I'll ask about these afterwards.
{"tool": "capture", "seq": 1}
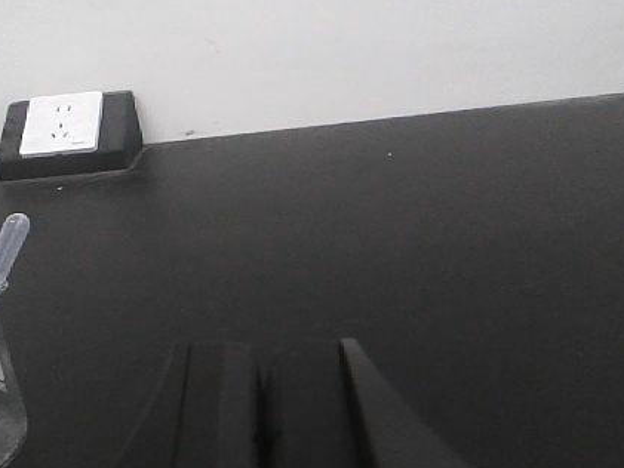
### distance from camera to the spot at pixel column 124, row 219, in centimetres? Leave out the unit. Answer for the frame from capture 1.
65.4

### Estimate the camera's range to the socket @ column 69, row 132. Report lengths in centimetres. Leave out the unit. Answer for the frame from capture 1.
79.1

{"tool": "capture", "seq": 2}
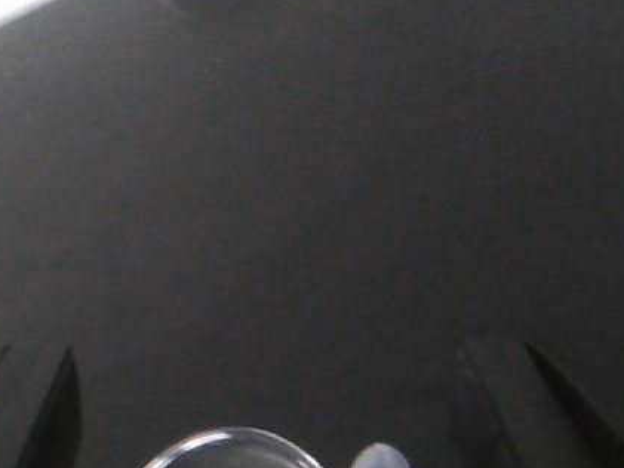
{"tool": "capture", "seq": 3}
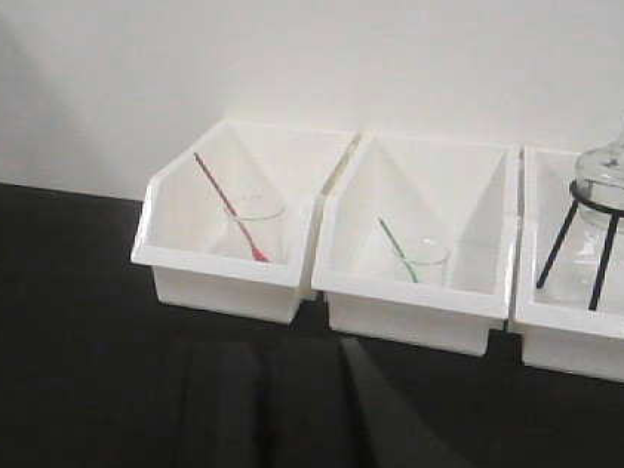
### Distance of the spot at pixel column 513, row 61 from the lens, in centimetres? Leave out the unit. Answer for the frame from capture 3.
69.8

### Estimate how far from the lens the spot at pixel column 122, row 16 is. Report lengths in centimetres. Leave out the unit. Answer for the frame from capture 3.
76.5

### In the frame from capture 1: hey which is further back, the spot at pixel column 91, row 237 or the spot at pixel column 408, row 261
spot at pixel column 91, row 237

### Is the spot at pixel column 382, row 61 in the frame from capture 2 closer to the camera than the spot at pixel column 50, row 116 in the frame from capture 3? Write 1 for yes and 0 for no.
1

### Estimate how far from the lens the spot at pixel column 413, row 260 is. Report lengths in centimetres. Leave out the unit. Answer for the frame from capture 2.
31.9

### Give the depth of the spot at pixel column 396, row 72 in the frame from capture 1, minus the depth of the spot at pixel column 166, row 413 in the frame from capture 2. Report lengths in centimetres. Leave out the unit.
50.7

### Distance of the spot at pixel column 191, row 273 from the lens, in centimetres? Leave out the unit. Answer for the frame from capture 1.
54.4

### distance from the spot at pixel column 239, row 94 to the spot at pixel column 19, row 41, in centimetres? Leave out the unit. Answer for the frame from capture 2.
31.5

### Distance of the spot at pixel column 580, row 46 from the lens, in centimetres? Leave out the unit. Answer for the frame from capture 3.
67.8

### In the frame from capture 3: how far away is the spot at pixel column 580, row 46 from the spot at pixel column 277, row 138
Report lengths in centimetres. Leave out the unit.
30.2

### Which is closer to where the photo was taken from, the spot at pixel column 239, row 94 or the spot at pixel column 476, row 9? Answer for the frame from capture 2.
spot at pixel column 476, row 9

